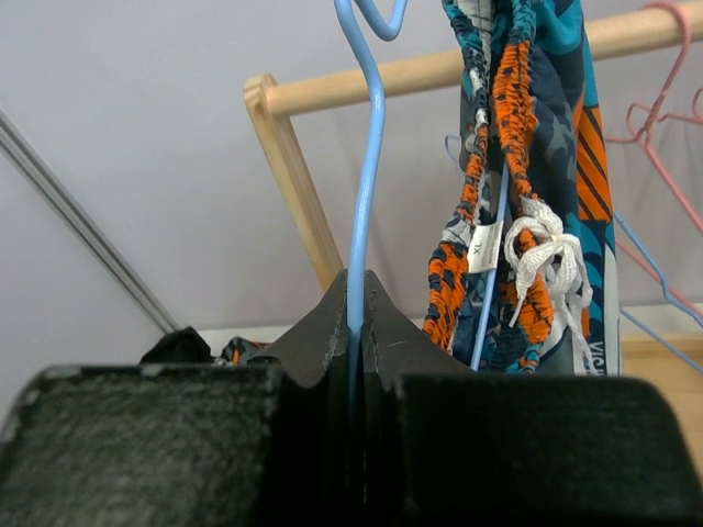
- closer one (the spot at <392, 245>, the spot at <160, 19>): the spot at <160, 19>
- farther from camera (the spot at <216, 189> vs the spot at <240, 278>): the spot at <240, 278>
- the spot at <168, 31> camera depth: 0.552 m
